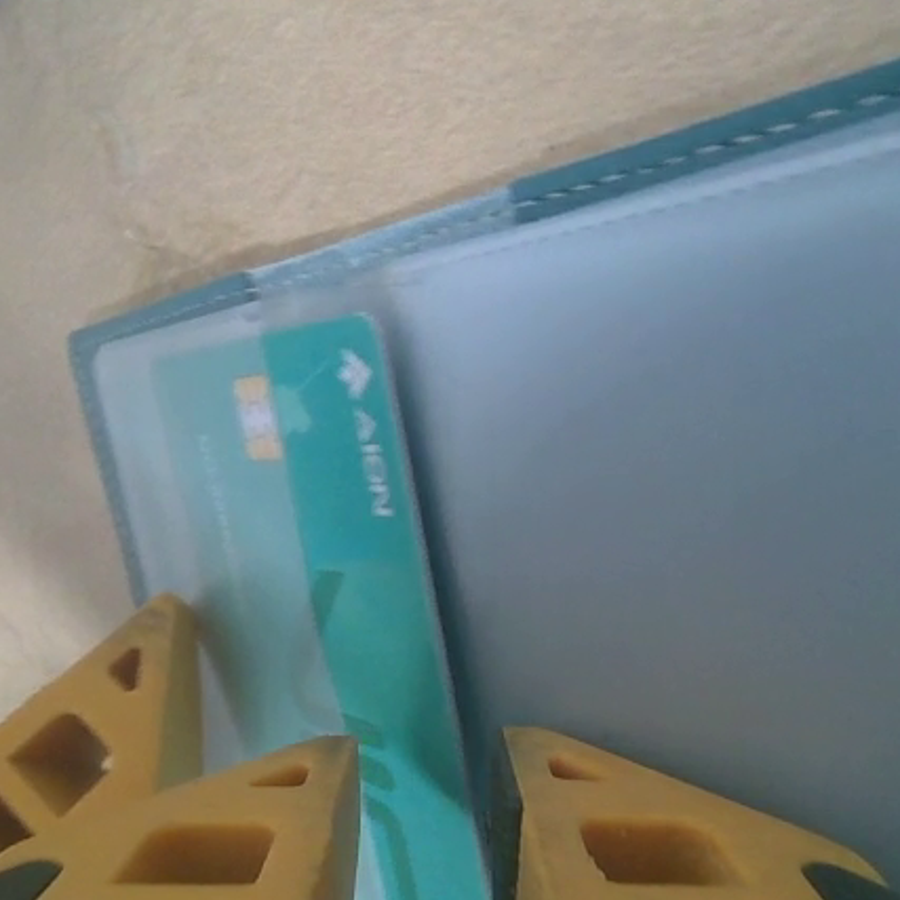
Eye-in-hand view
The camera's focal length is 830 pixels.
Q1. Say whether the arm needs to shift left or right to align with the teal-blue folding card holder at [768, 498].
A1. right

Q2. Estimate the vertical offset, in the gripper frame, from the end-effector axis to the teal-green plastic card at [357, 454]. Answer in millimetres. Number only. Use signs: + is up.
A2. 30

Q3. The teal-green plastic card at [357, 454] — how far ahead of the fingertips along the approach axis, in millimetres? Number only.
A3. 20

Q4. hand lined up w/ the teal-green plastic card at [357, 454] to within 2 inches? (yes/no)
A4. Yes.

